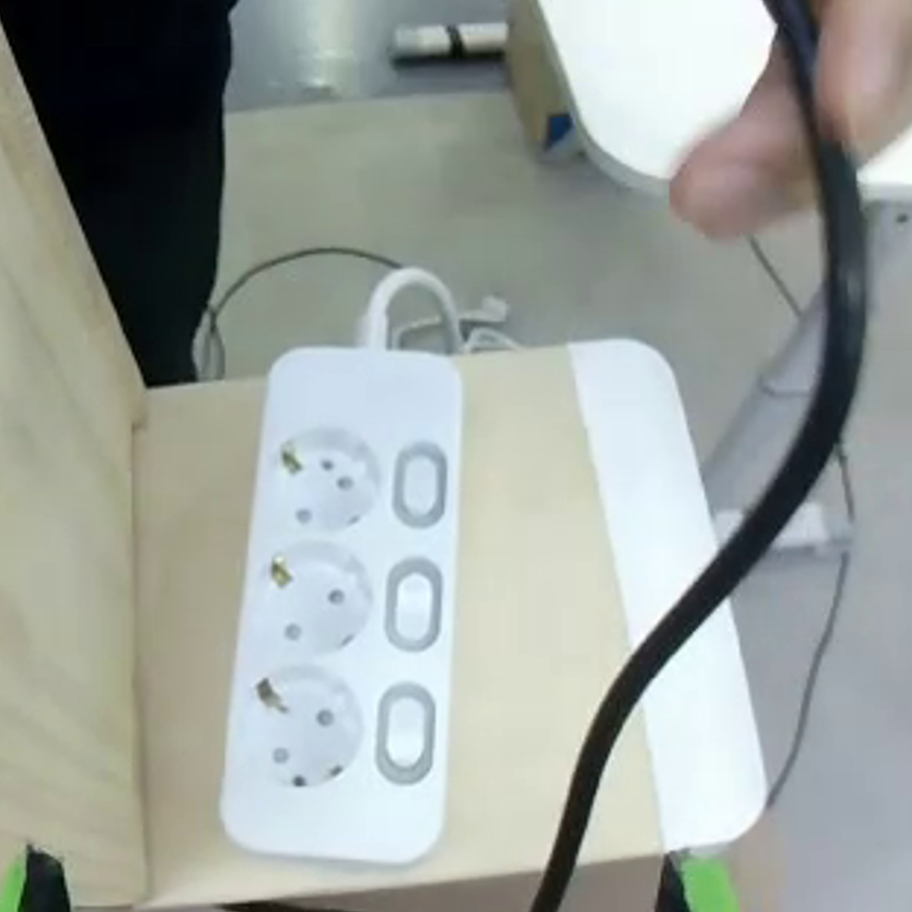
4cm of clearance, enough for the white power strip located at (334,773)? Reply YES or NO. NO.
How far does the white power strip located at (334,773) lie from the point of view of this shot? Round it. It's roughly 32cm from the lens.
